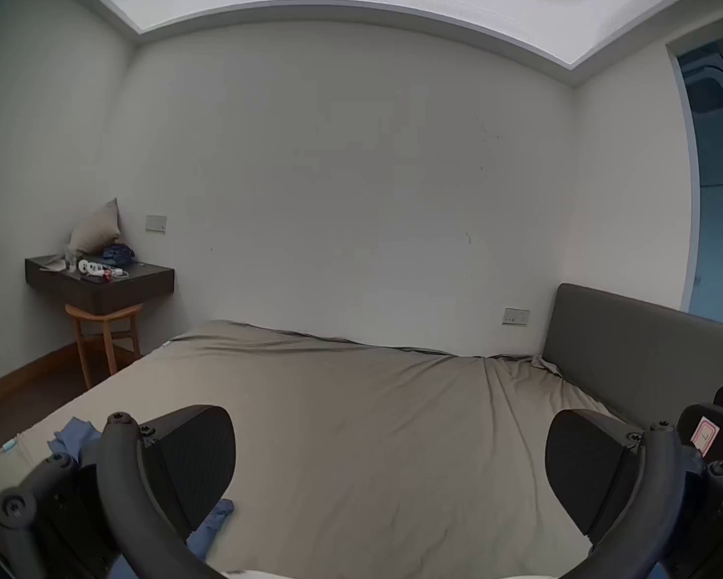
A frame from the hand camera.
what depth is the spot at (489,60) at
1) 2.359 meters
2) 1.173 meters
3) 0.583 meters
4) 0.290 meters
2)
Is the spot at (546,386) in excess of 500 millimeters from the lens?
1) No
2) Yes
2)
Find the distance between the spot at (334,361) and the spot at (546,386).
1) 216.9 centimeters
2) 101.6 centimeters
2)
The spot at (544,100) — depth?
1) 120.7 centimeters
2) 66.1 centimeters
1)
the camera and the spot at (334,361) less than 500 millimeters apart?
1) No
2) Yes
1)
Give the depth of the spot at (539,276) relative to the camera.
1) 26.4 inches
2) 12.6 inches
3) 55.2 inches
3)
